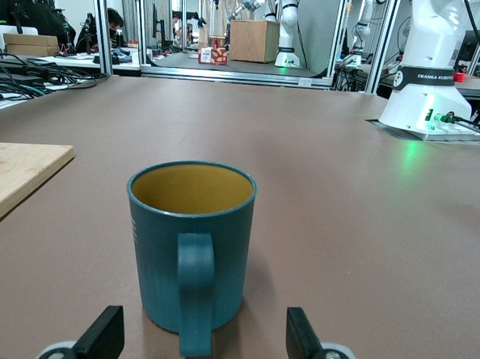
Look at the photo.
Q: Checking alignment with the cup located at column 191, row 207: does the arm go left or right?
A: left
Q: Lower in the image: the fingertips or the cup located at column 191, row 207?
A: the fingertips
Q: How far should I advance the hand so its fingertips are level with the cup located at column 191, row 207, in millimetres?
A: 82 mm
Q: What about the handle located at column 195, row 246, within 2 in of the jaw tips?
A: yes
